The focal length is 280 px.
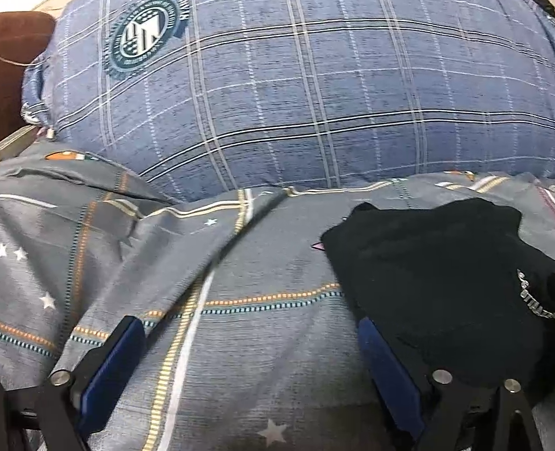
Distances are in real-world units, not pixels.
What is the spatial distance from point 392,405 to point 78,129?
49.9cm

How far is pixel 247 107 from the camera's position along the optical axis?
360 millimetres

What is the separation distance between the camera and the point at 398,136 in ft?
1.248

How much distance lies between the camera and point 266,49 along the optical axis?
1.116ft

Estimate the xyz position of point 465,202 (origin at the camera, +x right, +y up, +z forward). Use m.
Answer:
(0.155, 0.020, 0.194)

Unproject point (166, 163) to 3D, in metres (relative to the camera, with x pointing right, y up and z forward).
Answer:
(-0.159, 0.091, 0.380)

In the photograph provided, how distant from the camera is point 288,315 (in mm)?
200

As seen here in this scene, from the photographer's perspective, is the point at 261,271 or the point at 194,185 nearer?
the point at 261,271

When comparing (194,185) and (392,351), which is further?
(194,185)

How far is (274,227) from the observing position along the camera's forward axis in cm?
30.8

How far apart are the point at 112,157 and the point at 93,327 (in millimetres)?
275

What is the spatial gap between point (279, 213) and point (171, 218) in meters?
0.138

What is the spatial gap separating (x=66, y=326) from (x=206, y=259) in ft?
0.490

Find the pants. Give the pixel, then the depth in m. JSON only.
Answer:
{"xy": [438, 287], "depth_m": 0.147}

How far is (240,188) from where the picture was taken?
0.410 metres

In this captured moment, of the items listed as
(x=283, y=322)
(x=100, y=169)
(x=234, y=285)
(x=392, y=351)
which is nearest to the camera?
(x=392, y=351)

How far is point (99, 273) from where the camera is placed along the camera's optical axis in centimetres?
25.4

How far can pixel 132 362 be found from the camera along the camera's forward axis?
0.087m
